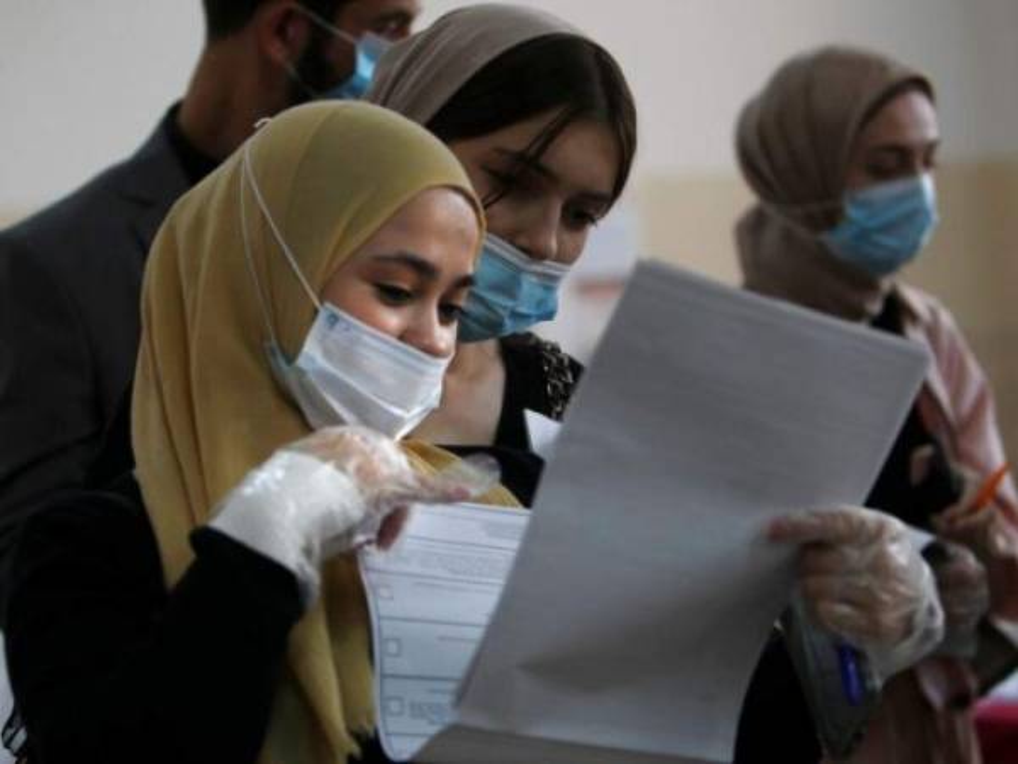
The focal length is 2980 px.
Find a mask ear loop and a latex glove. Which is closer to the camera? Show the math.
Mask ear loop: pixel (274, 231), depth ~ 206.3 cm
Latex glove: pixel (330, 498), depth ~ 186.2 cm
Depths: 186.2 < 206.3
Closer to the camera: latex glove
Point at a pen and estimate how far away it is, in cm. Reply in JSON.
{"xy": [850, 674], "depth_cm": 209.8}
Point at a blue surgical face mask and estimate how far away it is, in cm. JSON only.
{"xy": [884, 224], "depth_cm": 363.8}
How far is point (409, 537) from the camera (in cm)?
201.6
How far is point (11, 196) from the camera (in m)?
3.822
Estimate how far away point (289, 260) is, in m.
2.050
